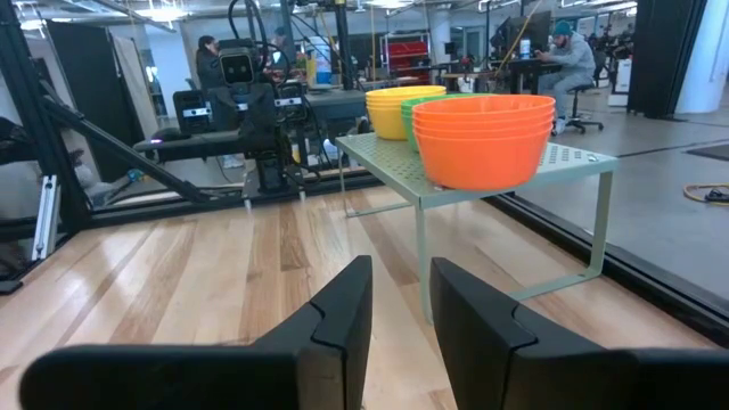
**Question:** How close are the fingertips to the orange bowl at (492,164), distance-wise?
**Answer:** Distance is 20.7 centimeters.

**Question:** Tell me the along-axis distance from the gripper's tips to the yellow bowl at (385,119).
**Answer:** 44.3 centimeters or so.

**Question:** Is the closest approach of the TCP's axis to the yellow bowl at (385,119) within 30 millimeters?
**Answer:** yes

